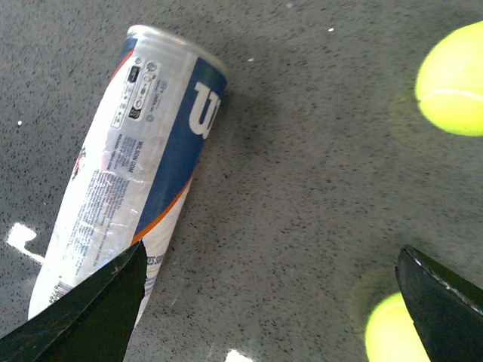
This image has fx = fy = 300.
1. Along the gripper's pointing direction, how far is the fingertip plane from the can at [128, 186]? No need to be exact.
Roughly 9 cm
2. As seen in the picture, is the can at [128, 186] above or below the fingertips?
Above
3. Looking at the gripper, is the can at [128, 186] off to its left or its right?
Left
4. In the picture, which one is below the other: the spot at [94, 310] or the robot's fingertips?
The spot at [94, 310]
